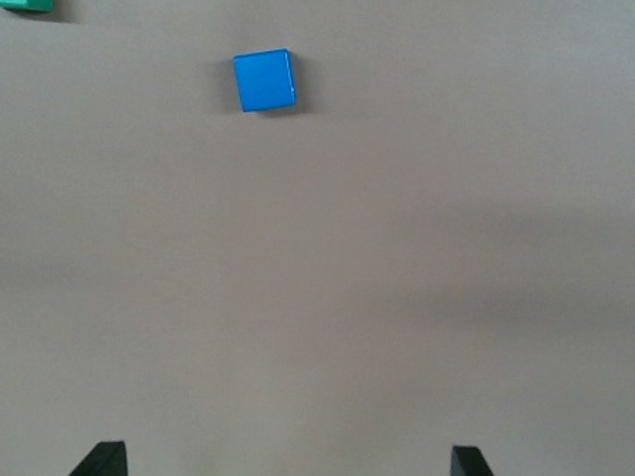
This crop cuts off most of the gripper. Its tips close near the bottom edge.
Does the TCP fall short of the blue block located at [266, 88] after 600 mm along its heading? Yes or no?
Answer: No.
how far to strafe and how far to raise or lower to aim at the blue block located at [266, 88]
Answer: 45 mm to the left, then 174 mm up.
